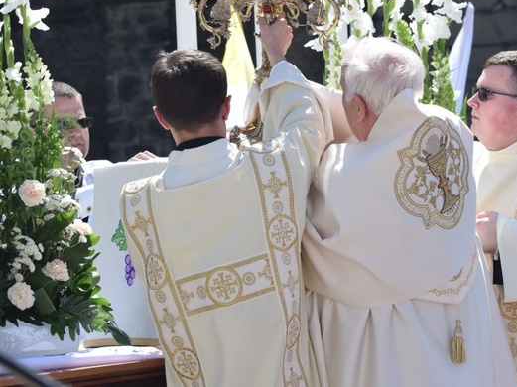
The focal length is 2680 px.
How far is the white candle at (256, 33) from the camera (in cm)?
950.4
